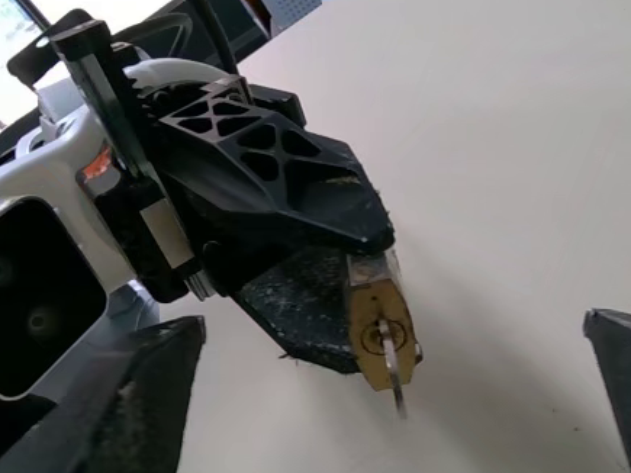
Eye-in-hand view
**Question:** Point to the key, then give the depth in inches. Don't guess: give 'not visible' if it isn't shown.
**Answer:** (390, 364), 4 in

**Question:** Estimate how far from the lens point (184, 391) is. Round it.
**Answer:** 4 in.

**Question:** So how far is point (202, 254) from point (122, 254)? Round it.
**Answer:** 1 in.

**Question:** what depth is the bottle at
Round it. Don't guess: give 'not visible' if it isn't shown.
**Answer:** not visible

